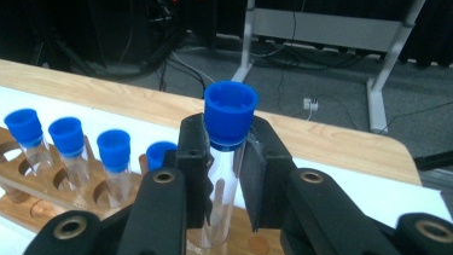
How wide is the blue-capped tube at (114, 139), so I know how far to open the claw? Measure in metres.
Approximately 0.013 m
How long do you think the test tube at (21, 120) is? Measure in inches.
Approximately 1.6 in
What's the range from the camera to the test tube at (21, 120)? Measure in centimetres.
Approximately 14.9 cm
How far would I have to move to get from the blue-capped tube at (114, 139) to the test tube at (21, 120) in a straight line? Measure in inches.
Approximately 2.4 in
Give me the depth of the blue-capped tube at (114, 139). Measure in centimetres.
Approximately 13.5 cm
